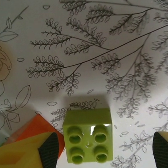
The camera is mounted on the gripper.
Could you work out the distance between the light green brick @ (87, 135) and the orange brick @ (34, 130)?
The real-world distance between the light green brick @ (87, 135) and the orange brick @ (34, 130) is approximately 0.038 m.

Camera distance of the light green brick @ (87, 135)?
From the lens, the light green brick @ (87, 135) is about 0.106 m away.

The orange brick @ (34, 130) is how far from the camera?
Along the camera's viewing axis, the orange brick @ (34, 130) is 0.116 m out.

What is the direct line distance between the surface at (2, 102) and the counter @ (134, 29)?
distance from the surface at (2, 102) to the counter @ (134, 29) is roughly 0.104 m

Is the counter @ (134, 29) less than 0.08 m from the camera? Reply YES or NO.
NO

